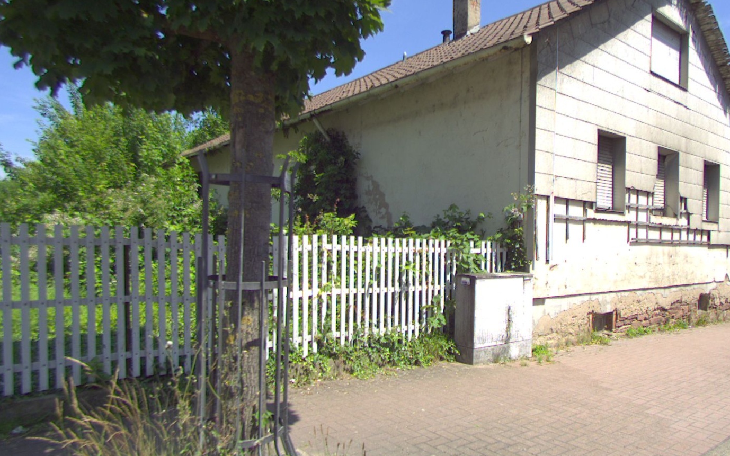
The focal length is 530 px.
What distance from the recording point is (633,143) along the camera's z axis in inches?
340

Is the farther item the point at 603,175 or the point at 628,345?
the point at 603,175

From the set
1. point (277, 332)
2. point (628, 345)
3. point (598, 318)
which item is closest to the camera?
point (277, 332)

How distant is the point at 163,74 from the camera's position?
2.53 m

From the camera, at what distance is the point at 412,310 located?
613 cm

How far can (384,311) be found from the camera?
674 cm

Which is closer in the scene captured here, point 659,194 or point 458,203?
point 458,203

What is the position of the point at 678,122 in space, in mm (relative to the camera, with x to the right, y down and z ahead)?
(5868, -1902, 9653)

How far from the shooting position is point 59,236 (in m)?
4.11

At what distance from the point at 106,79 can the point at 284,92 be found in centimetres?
80

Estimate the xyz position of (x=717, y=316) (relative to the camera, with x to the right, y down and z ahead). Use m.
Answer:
(7.66, 1.84, 11.01)

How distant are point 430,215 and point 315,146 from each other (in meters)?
2.86

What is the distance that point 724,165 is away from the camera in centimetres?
1103

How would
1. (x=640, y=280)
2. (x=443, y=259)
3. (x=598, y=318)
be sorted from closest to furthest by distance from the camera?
(x=443, y=259)
(x=598, y=318)
(x=640, y=280)

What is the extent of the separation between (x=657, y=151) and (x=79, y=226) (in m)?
8.93

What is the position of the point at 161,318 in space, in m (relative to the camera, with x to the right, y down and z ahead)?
(-2.71, 1.16, 7.14)

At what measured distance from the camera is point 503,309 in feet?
20.8

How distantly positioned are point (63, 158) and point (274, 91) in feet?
62.4

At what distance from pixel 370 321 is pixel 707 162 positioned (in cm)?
937

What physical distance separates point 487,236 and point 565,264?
1248 mm

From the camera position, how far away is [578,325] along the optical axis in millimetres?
7721

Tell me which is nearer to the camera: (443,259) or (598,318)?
(443,259)

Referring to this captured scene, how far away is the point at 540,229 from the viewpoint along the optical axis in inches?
279
